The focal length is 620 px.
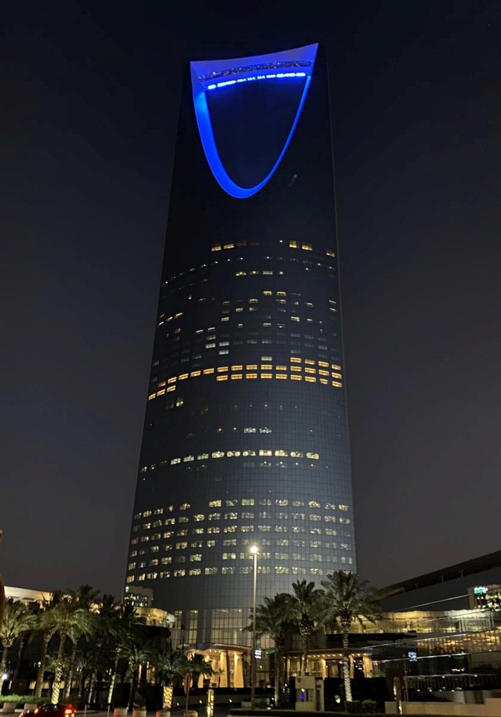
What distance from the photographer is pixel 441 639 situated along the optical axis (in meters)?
73.1

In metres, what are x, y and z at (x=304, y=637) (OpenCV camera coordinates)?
(6.21, 31.97, 71.19)

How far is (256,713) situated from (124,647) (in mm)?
26433

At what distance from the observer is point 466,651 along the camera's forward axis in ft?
223

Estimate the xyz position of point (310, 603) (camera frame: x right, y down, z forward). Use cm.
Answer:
(689, 2790, 7081)

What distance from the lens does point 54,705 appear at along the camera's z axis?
138 feet

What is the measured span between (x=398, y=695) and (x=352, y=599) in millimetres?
19173

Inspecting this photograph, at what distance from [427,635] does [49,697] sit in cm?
4585

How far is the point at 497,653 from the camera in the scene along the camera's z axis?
207 ft

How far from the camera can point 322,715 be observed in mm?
43281

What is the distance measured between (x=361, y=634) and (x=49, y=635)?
126 ft

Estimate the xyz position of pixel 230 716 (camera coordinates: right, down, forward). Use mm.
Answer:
(-1424, 25526, 44312)

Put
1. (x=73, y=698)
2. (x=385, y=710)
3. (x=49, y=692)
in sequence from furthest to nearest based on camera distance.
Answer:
(x=49, y=692), (x=73, y=698), (x=385, y=710)

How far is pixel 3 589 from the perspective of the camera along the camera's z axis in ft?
33.2

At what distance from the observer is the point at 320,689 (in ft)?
185

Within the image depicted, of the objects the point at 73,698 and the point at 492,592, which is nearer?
the point at 73,698

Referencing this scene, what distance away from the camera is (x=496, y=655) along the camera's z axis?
208 feet

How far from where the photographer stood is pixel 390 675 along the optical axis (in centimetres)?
6681

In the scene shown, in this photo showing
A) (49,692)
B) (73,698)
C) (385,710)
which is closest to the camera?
(385,710)

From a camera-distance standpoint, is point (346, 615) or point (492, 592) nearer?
point (346, 615)

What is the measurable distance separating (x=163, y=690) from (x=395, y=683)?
3069 cm

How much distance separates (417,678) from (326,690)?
12.7 meters
